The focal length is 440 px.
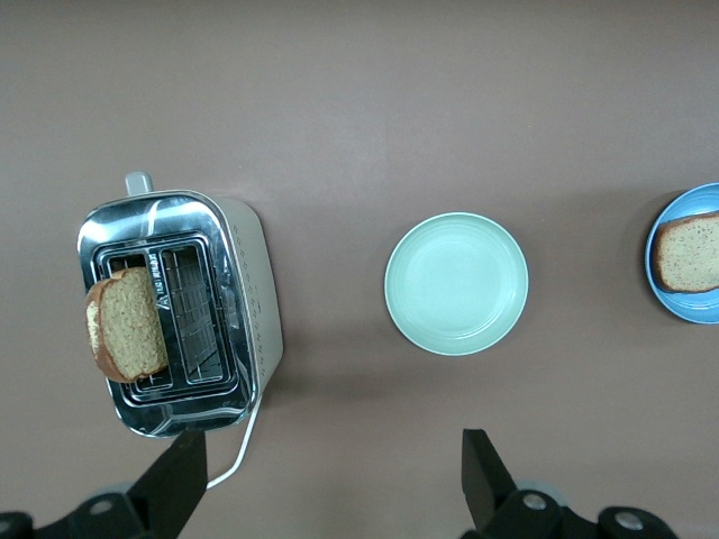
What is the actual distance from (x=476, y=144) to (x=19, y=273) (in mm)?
662

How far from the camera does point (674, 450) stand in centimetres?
65.6

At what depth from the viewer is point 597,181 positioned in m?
0.605

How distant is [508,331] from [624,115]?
0.339 m

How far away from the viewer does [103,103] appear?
1.900 ft

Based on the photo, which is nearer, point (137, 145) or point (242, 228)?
point (242, 228)

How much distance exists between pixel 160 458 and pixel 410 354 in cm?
52.2

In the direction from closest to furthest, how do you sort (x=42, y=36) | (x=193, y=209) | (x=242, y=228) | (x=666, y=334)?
(x=193, y=209), (x=242, y=228), (x=42, y=36), (x=666, y=334)

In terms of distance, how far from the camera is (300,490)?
2.143 ft

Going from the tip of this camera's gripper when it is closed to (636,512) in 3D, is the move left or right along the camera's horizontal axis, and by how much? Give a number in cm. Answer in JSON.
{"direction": "right", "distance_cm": 7.1}

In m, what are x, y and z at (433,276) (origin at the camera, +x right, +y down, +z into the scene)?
(0.098, 0.004, 0.613)

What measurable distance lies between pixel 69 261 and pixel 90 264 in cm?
23.2

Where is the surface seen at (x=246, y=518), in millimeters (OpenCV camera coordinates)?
(-177, 371, 657)

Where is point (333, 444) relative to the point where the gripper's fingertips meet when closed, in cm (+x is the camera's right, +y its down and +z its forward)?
(-3.4, 19.0, 48.1)

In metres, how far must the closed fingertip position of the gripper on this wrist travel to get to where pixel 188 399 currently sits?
0.329

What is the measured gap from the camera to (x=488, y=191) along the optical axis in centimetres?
60.4

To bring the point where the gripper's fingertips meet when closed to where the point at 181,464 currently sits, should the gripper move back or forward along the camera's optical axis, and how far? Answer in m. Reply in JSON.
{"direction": "back", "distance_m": 0.035}

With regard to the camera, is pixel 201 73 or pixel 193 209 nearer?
pixel 193 209

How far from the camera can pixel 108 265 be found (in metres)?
0.425

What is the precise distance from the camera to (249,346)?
17.37 inches

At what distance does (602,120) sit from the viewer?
0.595 metres

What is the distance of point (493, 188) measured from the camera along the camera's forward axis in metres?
0.603

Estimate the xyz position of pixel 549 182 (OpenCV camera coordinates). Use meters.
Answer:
(0.260, -0.128, 0.604)

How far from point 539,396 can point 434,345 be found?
0.183m

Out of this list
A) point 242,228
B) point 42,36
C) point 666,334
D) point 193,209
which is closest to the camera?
point 193,209

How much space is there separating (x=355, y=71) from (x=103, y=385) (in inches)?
22.44

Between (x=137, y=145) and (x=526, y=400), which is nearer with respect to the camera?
(x=137, y=145)
